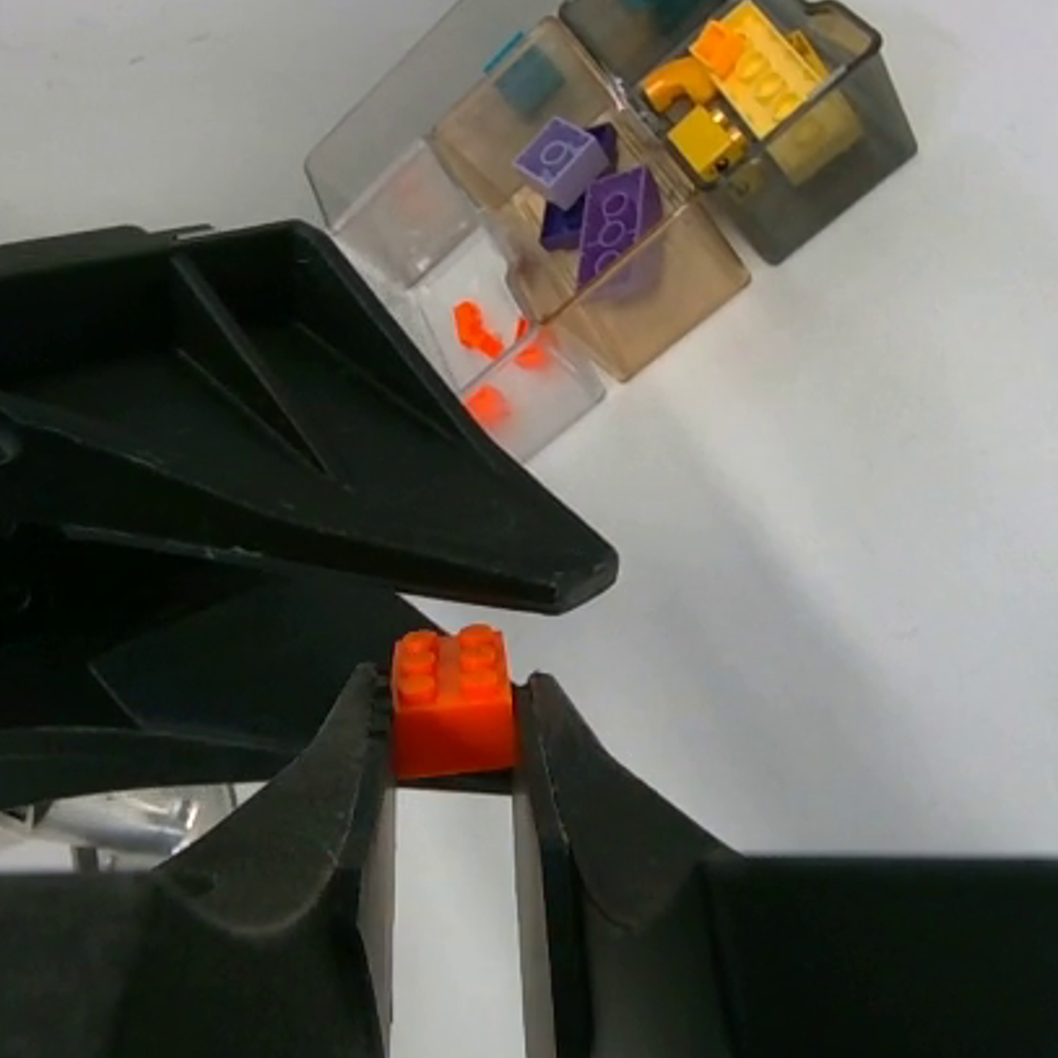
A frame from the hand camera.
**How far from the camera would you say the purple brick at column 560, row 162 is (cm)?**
48.1 cm

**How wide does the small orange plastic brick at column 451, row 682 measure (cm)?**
1.5 cm

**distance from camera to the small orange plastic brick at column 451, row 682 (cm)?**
13.3 cm

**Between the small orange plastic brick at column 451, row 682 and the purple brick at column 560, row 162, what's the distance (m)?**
0.401 m

